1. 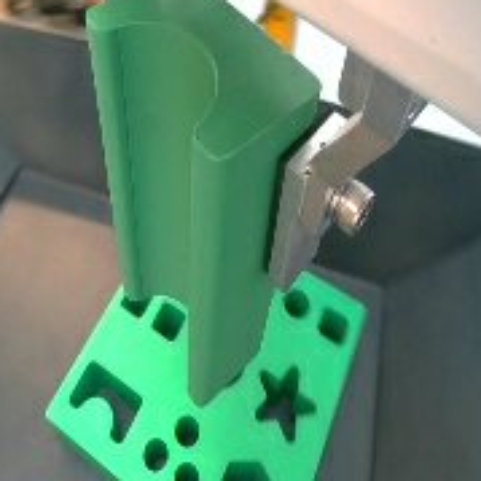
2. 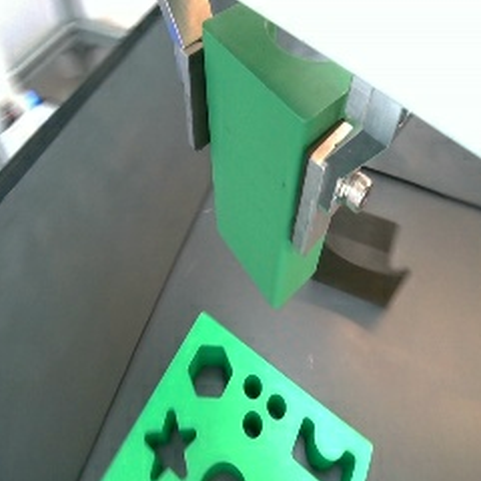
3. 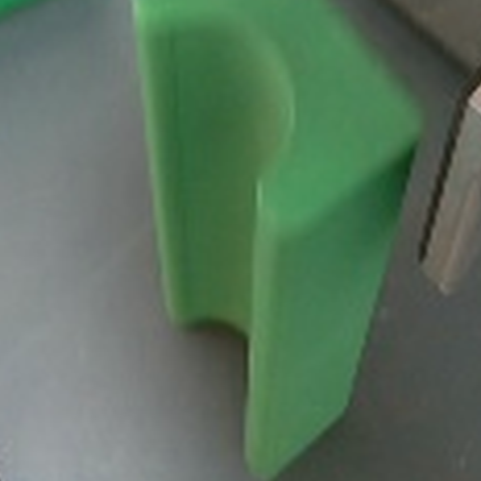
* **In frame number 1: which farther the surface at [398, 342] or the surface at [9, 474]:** the surface at [398, 342]
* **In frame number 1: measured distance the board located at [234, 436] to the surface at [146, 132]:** 0.280 m
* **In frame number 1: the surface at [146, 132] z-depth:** 0.141 m
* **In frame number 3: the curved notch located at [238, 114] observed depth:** 0.152 m
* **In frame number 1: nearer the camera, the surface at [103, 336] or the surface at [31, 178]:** the surface at [103, 336]
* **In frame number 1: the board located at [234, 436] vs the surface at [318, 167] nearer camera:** the surface at [318, 167]
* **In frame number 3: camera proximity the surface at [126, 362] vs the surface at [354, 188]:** the surface at [354, 188]
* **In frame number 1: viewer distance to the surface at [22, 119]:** 0.523 m
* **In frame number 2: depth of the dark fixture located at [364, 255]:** 0.518 m
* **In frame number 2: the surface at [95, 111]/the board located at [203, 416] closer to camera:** the board located at [203, 416]
